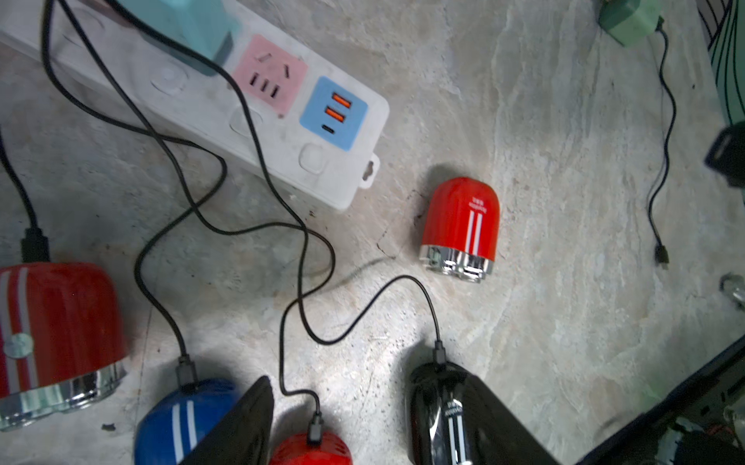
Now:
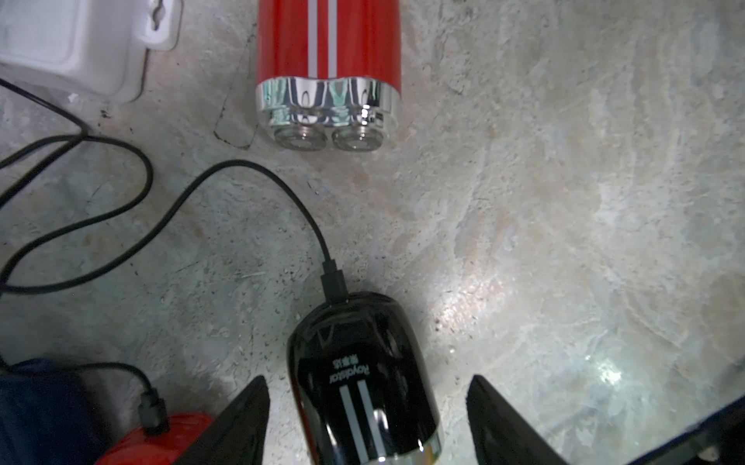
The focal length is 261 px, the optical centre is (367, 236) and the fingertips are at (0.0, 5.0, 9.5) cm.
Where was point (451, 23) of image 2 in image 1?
[505, 221]
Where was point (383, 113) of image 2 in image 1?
[485, 273]
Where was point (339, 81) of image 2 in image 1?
[476, 257]
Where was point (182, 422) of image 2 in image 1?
[329, 438]
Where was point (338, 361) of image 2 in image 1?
[450, 403]
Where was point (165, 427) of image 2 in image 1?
[321, 441]
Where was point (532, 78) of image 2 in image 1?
[535, 259]
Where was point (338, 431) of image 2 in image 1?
[446, 444]
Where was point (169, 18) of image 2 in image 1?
[374, 176]
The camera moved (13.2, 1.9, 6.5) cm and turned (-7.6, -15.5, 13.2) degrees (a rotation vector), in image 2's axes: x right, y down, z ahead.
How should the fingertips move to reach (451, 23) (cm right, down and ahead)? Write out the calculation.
Match in image 1: (505, 221)
Lens distortion: small
With the camera's turn undone = (505, 221) rotated by (7.6, 15.5, -13.2) degrees = (605, 130)
Shift in x = 605 - 451 = 154 px
Pixels from centre = 605 - 367 = 238 px
Depth = (focal length * move right - pixels from centre * move ahead) / shift = (261 * 13.2 - 238 * 6.5) / 154 = (3445.2 - 1547) / 154 = 1898.2 / 154 = 12.3 cm
Right of the camera ~ 4.0 cm
Down from the camera ~ -9.5 cm
From the fingertips = (right, down, depth) - fingertips = (4.0, -9.5, 12.3) - (0.0, 5.0, 9.5) = (4.0, -14.5, 2.8) cm
If I closed now, would that point be between the fingertips? no
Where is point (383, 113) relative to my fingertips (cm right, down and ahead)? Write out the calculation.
Match in image 1: (485, 273)
Lens distortion: small
With the camera's turn undone = (485, 273) rotated by (7.6, 15.5, -13.2) degrees = (586, 200)
Shift in x = 586 - 383 = 203 px
Pixels from centre = 586 - 367 = 219 px
Depth = (focal length * move right - pixels from centre * move ahead) / shift = (261 * 13.2 - 219 * 6.5) / 203 = (3445.2 - 1423.5) / 203 = 2021.7 / 203 = 10.0 cm
Right of the camera ~ 0.6 cm
Down from the camera ~ -4.4 cm
From the fingertips = (right, down, depth) - fingertips = (0.6, -4.4, 10.0) - (0.0, 5.0, 9.5) = (0.6, -9.4, 0.5) cm
If I closed now, would that point be between the fingertips? no
